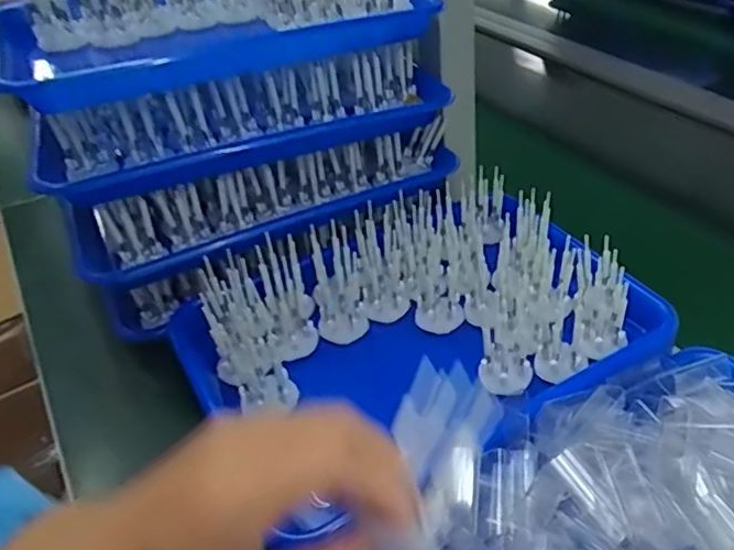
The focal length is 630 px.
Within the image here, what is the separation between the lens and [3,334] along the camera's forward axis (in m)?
0.918

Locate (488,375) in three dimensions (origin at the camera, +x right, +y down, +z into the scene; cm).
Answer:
(9.0, 7.3, 44.7)

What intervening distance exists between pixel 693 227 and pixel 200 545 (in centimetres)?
102.5

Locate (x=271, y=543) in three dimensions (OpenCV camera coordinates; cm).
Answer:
(-3.2, 9.7, 23.6)

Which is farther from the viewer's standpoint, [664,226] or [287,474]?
[664,226]

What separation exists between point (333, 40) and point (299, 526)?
388 mm

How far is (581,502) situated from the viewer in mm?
343

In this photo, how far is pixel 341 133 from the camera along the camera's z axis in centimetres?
54.2

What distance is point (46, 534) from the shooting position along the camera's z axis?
0.269 metres

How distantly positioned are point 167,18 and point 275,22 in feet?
0.342

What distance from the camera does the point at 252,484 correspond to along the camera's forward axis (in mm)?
227

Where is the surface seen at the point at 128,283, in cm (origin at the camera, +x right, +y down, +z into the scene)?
(-17.3, 0.6, 50.2)

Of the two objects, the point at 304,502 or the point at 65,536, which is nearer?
the point at 304,502

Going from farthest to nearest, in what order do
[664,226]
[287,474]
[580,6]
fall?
[580,6] → [664,226] → [287,474]

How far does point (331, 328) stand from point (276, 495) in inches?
10.68

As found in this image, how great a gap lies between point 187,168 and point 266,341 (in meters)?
0.142

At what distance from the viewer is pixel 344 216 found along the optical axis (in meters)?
0.533

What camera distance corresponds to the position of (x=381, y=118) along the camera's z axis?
532 mm

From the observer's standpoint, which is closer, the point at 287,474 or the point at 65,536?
the point at 287,474

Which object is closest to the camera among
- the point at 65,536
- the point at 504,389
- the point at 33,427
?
the point at 65,536

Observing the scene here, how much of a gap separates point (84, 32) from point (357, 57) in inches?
9.34

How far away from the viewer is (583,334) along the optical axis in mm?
453

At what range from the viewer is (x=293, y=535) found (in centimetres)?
23.8
